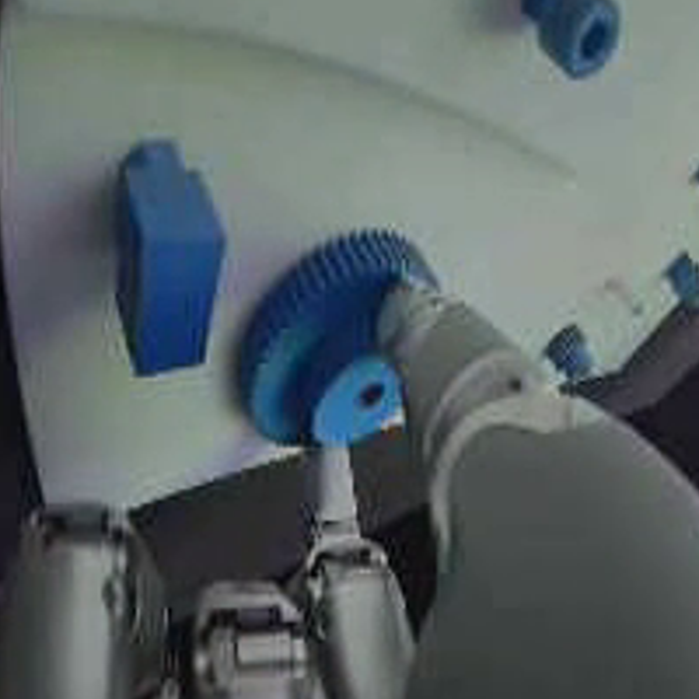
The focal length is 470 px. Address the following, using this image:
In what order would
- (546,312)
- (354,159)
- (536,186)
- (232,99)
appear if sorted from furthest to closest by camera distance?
(546,312)
(536,186)
(354,159)
(232,99)

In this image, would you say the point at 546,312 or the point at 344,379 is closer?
the point at 344,379

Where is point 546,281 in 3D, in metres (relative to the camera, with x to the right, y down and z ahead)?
(0.080, -0.026, 0.191)

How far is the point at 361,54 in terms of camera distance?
0.08 metres

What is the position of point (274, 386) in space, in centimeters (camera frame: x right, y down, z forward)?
(-1.9, 0.7, 12.4)

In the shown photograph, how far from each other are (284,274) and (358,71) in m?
0.04

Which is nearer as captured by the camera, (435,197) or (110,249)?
(110,249)

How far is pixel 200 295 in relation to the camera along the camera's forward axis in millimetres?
74

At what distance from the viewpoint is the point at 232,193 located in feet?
0.32

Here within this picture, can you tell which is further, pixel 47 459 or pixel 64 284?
pixel 47 459

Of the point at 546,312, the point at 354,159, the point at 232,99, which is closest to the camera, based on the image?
the point at 232,99

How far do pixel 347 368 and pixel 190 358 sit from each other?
0.156 feet

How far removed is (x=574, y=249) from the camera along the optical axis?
18.5 cm

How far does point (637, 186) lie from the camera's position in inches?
6.75

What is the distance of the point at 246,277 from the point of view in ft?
0.37

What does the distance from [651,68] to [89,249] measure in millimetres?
147

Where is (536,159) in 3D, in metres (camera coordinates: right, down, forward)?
(0.052, -0.048, 0.134)

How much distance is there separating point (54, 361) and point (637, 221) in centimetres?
21.8

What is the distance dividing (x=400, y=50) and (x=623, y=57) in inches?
2.76

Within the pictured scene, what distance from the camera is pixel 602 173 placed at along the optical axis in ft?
0.51

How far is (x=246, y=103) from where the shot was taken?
3.36 inches

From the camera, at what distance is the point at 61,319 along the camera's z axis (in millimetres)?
91

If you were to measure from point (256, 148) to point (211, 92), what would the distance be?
0.046 ft
